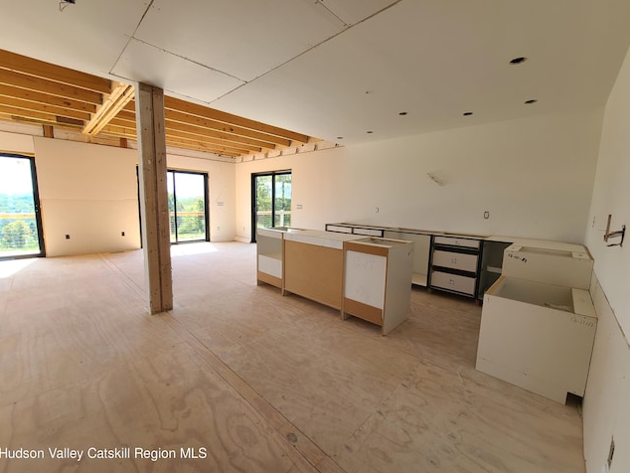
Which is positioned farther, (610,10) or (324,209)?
(324,209)

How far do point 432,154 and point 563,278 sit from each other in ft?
8.92

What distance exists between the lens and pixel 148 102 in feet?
9.41

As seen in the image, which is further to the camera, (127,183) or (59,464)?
(127,183)

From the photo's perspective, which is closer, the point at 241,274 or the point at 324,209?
the point at 241,274

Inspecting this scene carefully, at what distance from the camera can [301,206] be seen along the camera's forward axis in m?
6.70

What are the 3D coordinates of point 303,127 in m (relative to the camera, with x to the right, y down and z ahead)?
(-0.19, -1.84, 4.37)

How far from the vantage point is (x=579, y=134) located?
3236 mm

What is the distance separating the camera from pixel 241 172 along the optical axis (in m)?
8.40

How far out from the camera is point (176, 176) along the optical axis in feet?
24.5

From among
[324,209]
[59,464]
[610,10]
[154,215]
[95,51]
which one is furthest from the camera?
[324,209]

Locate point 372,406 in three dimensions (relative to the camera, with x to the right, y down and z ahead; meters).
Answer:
(0.39, 1.15, 1.75)

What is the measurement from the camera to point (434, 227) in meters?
4.49

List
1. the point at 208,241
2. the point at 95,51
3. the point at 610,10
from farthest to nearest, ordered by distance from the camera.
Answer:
the point at 208,241 > the point at 95,51 > the point at 610,10

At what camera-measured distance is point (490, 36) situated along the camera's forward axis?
1.83 m

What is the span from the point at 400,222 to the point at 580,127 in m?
2.61

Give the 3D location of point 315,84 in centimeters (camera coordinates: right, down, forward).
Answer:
(1, -160, 274)

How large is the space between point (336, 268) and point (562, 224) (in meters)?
3.10

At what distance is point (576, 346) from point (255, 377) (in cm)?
229

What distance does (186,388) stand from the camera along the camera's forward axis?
6.13 feet

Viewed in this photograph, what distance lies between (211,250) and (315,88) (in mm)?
5351

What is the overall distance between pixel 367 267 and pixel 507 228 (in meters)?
2.55

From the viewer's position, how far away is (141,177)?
2.86 metres
